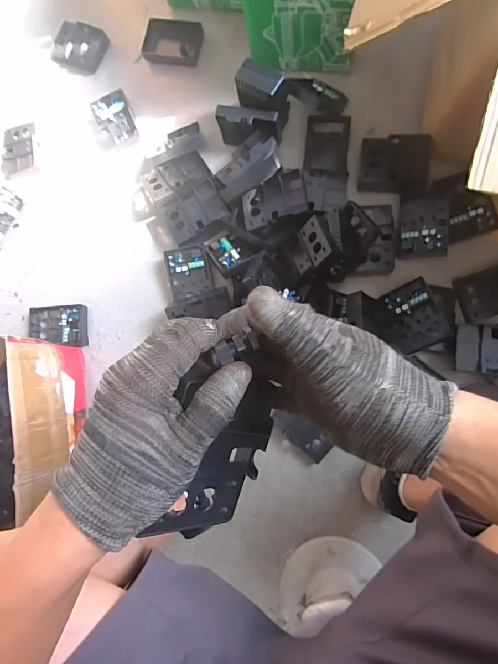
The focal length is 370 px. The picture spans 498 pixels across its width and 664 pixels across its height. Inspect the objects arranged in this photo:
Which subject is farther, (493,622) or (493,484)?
(493,622)

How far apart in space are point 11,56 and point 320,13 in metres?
0.708

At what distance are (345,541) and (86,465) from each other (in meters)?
0.617

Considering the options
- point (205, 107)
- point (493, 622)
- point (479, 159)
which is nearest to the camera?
point (493, 622)

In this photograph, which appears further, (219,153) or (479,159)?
(219,153)

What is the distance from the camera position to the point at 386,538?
65.2 cm

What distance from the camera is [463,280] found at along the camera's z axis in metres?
0.686

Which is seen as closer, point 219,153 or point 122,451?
point 122,451

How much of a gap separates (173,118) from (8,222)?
431 mm

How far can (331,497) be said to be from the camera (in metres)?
0.685

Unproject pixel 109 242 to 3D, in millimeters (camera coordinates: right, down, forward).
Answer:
(-305, -196, 806)

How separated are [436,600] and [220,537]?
46.1 centimetres

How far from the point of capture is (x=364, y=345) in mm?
210

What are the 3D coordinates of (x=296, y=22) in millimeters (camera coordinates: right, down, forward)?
(87, -561, 668)

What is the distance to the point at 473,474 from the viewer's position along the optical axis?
0.675ft

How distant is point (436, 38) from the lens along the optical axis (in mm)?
676

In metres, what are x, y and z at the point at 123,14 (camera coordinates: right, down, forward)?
(-0.286, -0.726, 0.842)

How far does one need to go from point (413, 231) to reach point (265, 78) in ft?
1.268

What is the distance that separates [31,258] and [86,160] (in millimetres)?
251

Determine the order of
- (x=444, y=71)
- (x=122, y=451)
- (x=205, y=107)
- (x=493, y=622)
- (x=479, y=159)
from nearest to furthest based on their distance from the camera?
(x=122, y=451)
(x=493, y=622)
(x=479, y=159)
(x=444, y=71)
(x=205, y=107)

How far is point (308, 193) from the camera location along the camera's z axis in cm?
71.0

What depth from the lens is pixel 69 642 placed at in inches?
11.99

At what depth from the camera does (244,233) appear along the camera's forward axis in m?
0.715
